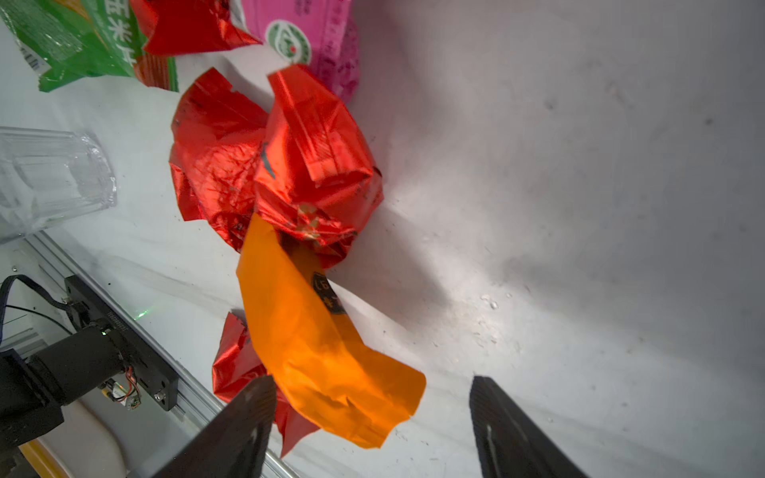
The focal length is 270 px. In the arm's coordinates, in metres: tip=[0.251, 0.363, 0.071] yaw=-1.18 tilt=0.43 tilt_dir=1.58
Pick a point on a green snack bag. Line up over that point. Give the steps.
Green snack bag: at (78, 38)
Going straight down, the gripper lands at: (415, 312)
Gap right in the image ≈ -0.197 m
Gap up in the image ≈ 0.131 m
Image right, in the arm's axes = (cos(yaw), sin(yaw)) = (cos(-1.18), sin(-1.18)) = (0.381, -0.925)
Image up, in the arm's axes = (-sin(yaw), cos(yaw)) = (0.925, 0.381)
Move = gap right × image right + gap up × image up = -0.197 × (0.381, -0.925) + 0.131 × (0.925, 0.381) = (0.046, 0.232) m
Target = tip + move = (0.251, 0.363) + (0.046, 0.232) = (0.297, 0.595) m
Length of the move = √(0.046² + 0.232²) = 0.237 m
Lined up before moving (within 0.02 m)? 0.237 ≥ 0.02, so no
